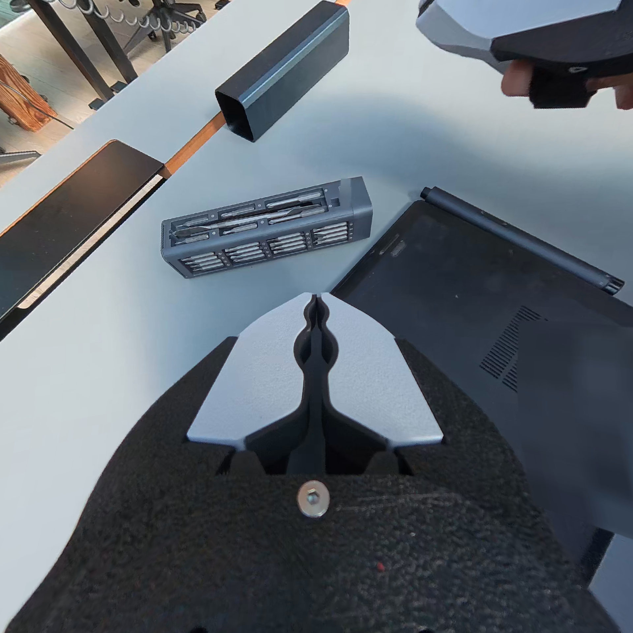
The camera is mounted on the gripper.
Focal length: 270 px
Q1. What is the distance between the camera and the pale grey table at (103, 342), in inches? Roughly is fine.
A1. I'd say 9 inches.

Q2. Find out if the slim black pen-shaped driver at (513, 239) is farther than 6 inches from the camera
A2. Yes.

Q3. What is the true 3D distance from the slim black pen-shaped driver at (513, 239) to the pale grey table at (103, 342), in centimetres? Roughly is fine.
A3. Around 35 centimetres.

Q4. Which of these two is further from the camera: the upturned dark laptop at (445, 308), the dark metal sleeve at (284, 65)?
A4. The dark metal sleeve is farther.

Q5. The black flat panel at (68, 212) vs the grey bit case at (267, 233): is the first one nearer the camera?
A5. No.

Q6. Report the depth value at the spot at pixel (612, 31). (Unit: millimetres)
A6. Somewhere near 93 millimetres.

